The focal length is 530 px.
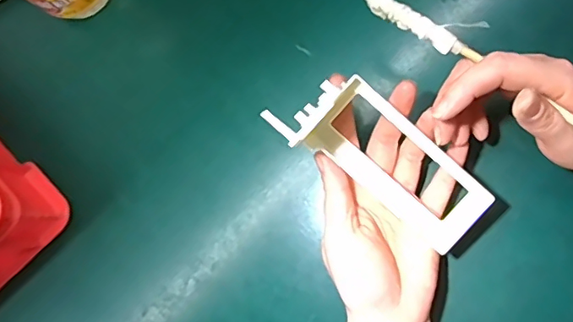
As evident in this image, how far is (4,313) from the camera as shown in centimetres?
43.7

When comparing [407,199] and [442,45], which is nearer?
[442,45]

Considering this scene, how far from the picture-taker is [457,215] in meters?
0.334

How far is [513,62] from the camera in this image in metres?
0.274

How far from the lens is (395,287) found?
32.4 centimetres

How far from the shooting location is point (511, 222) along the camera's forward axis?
372 millimetres

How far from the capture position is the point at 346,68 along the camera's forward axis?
0.408 meters

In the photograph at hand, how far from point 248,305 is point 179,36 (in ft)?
0.732

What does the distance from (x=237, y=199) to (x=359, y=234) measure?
0.127 metres

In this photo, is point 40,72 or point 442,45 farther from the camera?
point 40,72

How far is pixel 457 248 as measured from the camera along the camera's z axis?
1.233 feet

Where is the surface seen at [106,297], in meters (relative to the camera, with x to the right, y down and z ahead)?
(-0.127, 0.098, 0.427)

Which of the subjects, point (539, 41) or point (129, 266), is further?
point (129, 266)

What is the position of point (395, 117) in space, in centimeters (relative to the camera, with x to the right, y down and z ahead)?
(7.0, -2.8, 33.0)

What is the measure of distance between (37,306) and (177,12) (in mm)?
246

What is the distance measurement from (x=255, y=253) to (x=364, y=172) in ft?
0.367

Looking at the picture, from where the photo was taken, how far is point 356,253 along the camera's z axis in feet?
1.053

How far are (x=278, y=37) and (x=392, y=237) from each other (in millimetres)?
191

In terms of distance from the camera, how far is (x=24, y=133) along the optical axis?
18.06 inches

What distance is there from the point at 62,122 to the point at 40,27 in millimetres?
88

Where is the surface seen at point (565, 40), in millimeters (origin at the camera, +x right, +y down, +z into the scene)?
(218, -93, 373)

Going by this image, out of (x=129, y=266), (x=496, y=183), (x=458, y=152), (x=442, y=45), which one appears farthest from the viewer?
(x=129, y=266)

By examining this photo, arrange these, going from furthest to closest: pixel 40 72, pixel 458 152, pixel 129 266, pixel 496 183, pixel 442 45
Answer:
pixel 40 72
pixel 129 266
pixel 496 183
pixel 458 152
pixel 442 45
